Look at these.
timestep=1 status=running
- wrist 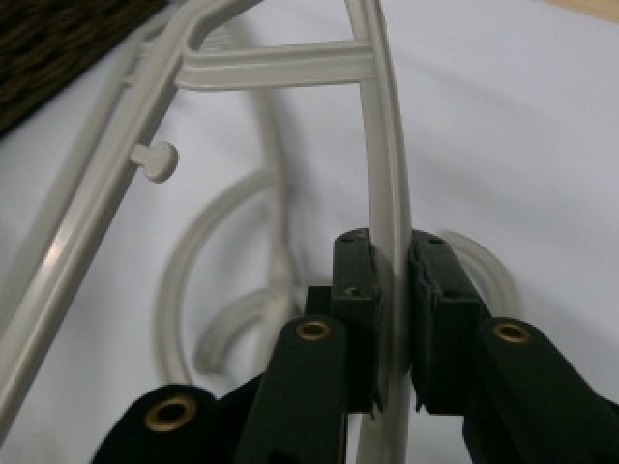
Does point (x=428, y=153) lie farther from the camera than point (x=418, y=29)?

no

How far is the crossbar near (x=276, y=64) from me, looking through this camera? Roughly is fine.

95 millimeters

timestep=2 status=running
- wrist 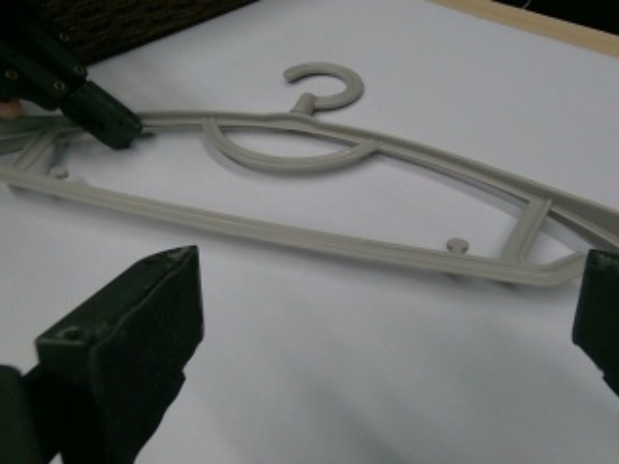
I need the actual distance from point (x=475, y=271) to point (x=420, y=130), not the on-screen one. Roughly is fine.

123 millimeters

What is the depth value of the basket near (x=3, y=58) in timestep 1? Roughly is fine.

235 millimeters

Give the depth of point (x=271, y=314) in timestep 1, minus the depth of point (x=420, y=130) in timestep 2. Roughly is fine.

-102 millimeters

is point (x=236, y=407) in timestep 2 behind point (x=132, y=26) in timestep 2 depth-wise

no

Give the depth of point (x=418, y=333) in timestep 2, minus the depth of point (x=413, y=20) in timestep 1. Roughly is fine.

-60 millimeters

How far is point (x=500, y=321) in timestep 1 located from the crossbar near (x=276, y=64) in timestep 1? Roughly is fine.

71 millimeters

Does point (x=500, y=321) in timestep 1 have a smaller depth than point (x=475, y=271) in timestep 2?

yes

